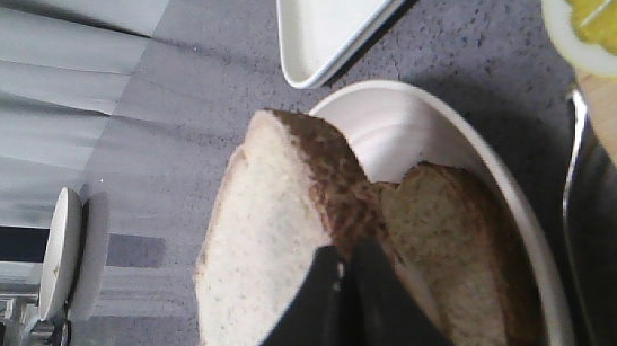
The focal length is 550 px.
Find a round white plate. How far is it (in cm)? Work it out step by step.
Location: (64, 236)
Edges: (48, 319), (74, 191)
Size in pixels = sqrt((74 - 48)**2 + (319 - 191)**2) = 131 px
Actual size ~ 20.6 cm
Distance = focal length * actual size / size in pixels = 550 * 20.6 / 131 = 86.5 cm
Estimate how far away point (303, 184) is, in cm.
13.3
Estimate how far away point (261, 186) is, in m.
0.16
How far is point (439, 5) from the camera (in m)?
0.23
